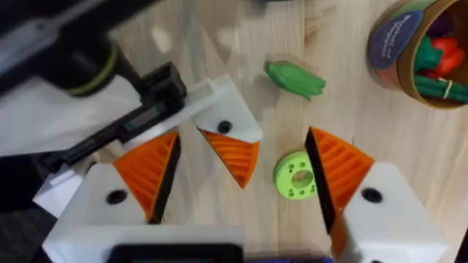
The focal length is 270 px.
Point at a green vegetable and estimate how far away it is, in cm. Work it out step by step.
Pixel: (294, 79)
Opposite edges: (265, 64), (321, 93)
Size in pixels = √((321 - 265)² + (93 - 64)²) = 63 px
Real size ≈ 9.0 cm
Distance = focal length × real size / size in pixels = 270 × 9.0 / 63 = 38.6 cm
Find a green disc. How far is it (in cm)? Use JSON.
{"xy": [297, 175], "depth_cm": 46.3}
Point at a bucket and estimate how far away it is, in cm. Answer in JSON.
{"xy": [387, 44], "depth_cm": 34.2}
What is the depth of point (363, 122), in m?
0.45
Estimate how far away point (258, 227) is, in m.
0.50
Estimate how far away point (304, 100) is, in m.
0.41
